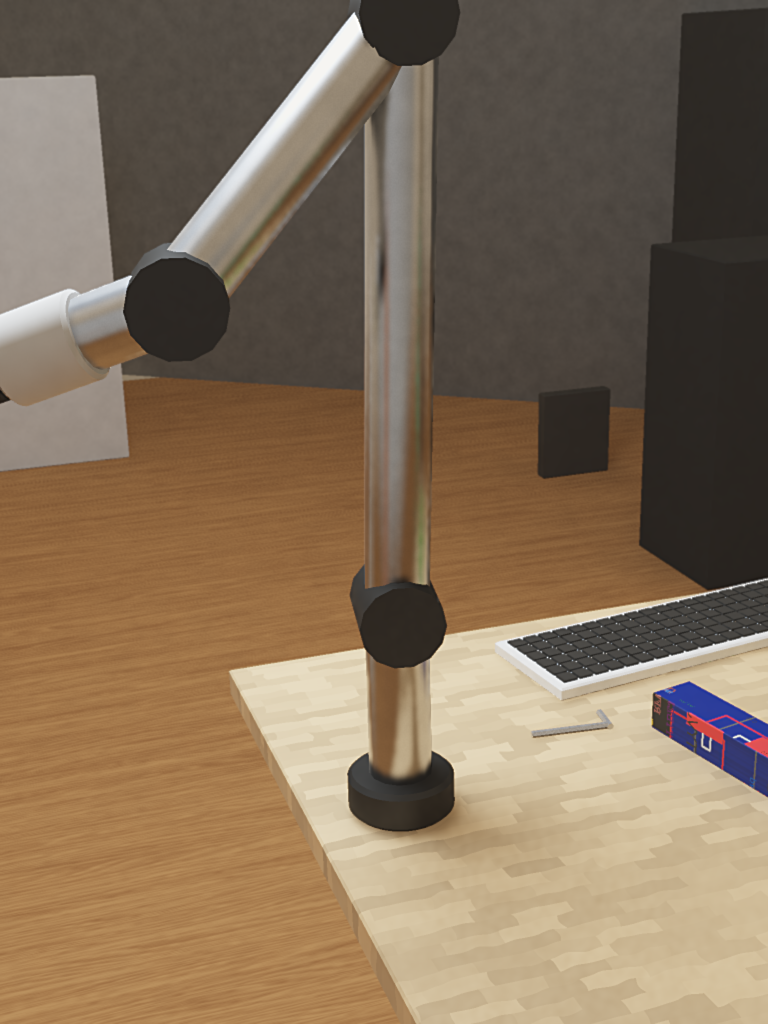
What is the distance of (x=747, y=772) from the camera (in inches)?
46.27

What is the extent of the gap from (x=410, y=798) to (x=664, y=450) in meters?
2.455

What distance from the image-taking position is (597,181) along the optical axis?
4.800 m

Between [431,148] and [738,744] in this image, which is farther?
[738,744]

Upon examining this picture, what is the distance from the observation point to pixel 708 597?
1.539 metres

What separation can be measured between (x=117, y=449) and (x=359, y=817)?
11.635 ft

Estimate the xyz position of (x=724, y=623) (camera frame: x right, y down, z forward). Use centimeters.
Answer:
(37.3, 12.2, 146.9)

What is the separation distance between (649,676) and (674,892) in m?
0.373

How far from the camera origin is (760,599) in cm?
152.9

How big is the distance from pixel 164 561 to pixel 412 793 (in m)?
2.572

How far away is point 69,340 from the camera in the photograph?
91.3cm

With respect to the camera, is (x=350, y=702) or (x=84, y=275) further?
(x=84, y=275)

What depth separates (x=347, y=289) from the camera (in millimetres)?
5268

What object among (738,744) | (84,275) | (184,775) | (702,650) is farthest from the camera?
(84,275)

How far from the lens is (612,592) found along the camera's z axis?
332.8 centimetres

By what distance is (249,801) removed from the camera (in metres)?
2.437

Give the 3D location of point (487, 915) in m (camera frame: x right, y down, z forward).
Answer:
(0.078, 0.304, 1.012)
